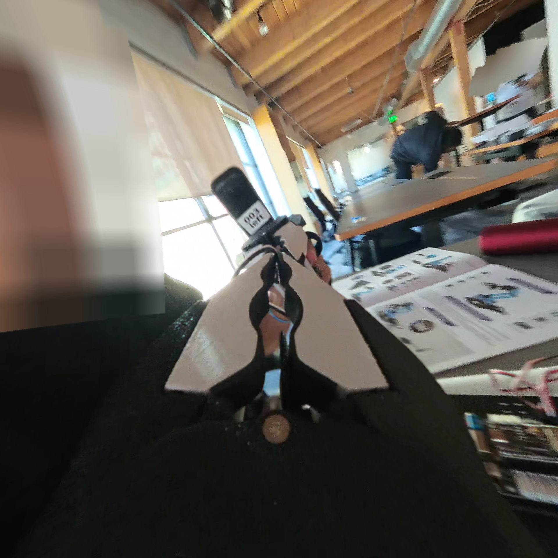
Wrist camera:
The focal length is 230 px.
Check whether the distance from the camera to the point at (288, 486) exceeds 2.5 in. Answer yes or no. No
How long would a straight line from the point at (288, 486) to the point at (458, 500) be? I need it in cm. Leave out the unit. 3.0
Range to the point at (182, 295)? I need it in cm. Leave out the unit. 39.4
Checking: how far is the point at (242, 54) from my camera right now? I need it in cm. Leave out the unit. 384.2
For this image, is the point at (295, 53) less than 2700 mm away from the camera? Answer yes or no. No
